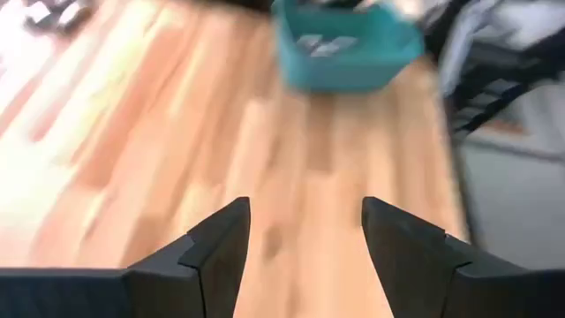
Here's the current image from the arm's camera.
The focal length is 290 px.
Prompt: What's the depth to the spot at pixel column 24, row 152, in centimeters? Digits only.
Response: 32.5

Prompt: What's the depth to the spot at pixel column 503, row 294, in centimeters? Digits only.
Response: 4.7

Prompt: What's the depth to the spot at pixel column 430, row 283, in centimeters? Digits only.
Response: 6.7

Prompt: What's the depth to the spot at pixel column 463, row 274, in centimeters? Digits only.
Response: 5.6

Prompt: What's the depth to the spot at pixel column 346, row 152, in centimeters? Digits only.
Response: 40.3

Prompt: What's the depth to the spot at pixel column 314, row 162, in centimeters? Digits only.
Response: 38.7

